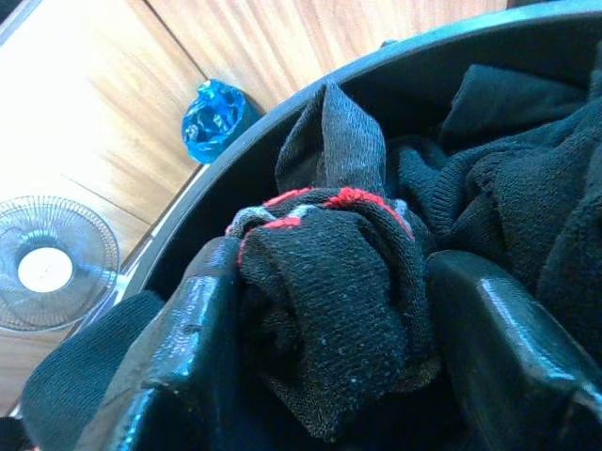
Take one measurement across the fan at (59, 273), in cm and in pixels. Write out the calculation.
Actual size: about 31.7 cm
Opposite edges: (59, 197), (59, 327)
Size in pixels = 327 - 197 = 130 px
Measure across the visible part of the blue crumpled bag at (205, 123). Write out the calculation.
Actual size: about 22.1 cm
Opposite edges: (184, 144), (241, 91)
Size in pixels = sqrt((241 - 184)^2 + (144 - 91)^2) = 78 px
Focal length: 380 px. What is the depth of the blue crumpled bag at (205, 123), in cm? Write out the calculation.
Depth = focal length * actual size / size in pixels = 380 * 22.1 / 78 = 107.7 cm
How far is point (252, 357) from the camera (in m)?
0.086
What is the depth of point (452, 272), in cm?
8.1
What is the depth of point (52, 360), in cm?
10.5
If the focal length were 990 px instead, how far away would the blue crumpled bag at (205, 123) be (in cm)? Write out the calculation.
Depth = focal length * actual size / size in pixels = 990 * 22.1 / 78 = 280.5 cm
